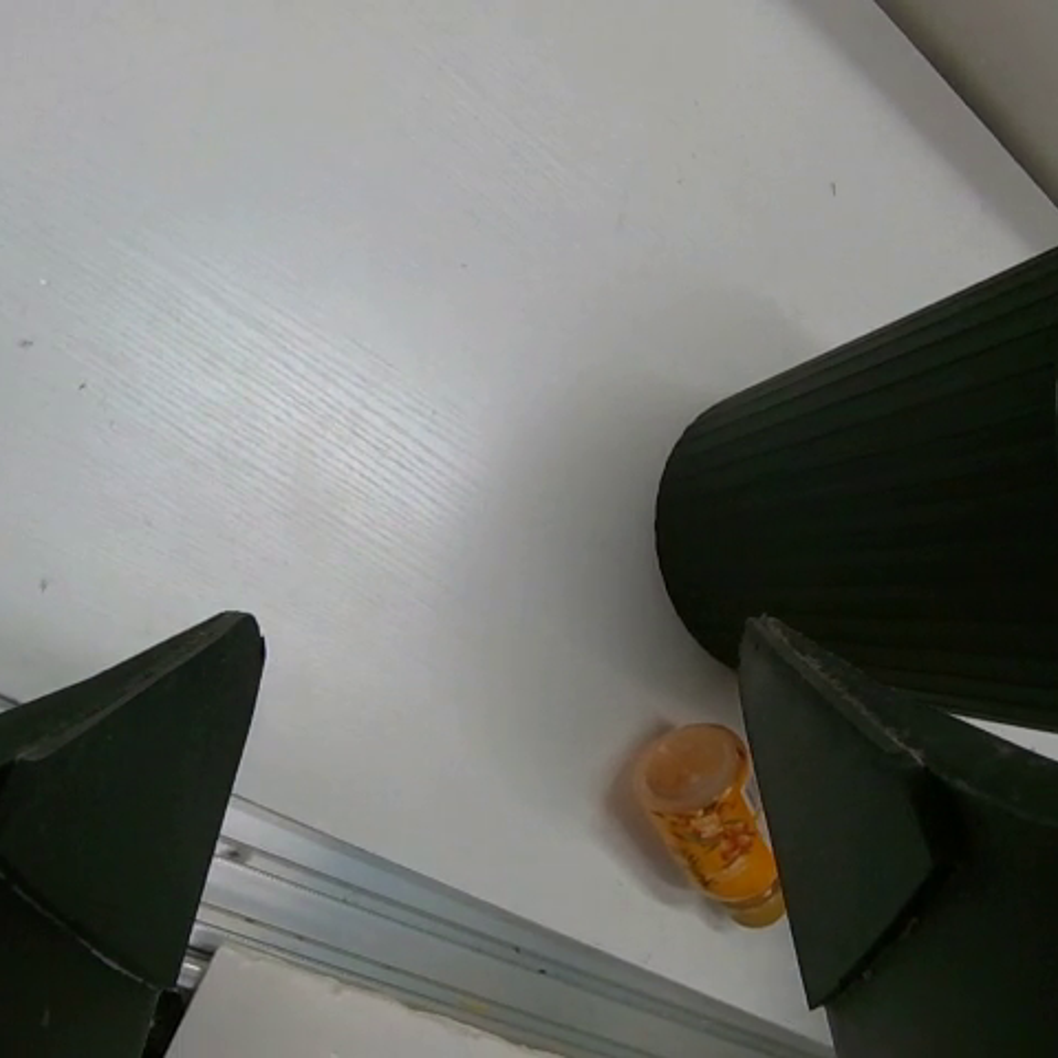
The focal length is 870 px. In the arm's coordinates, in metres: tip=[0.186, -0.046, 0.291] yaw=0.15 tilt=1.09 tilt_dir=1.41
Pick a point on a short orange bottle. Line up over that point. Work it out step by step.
Short orange bottle: pixel (697, 787)
Spot straight below the gripper: (210, 637)
Offset right in the picture: about 0.227 m
Offset up in the picture: about -0.075 m
Picture right, in the arm's axes = (cos(yaw), sin(yaw)) = (cos(0.15), sin(0.15)) = (0.989, 0.149)
Picture up, in the arm's axes = (-sin(yaw), cos(yaw)) = (-0.149, 0.989)
Move = offset right * picture right + offset up * picture up = 0.227 * (0.989, 0.149) + (-0.075) * (-0.149, 0.989) = (0.236, -0.040) m
Goal = tip + move = (0.186, -0.046) + (0.236, -0.040) = (0.422, -0.086) m
Length of the move = sqrt(0.236^2 + (-0.040)^2) = 0.239 m
Lined up already (within 0.02 m)? 0.239 >= 0.02, so no
